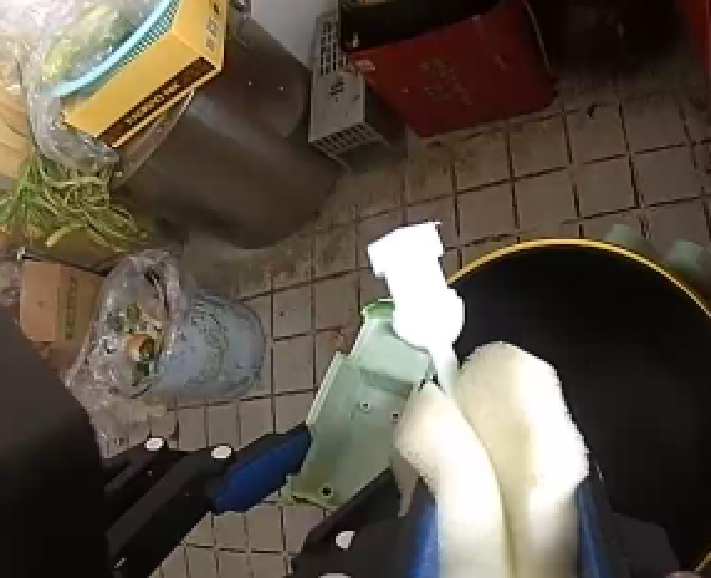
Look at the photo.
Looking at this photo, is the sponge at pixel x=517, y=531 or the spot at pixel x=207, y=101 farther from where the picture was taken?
The spot at pixel x=207, y=101
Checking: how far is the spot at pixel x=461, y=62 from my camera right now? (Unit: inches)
32.7 inches
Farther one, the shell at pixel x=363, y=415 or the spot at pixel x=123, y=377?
The spot at pixel x=123, y=377
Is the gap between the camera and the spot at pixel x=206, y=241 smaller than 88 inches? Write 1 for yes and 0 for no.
1
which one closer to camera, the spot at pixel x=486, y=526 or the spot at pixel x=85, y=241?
The spot at pixel x=486, y=526
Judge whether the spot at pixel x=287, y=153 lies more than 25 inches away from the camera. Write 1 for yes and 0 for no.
1
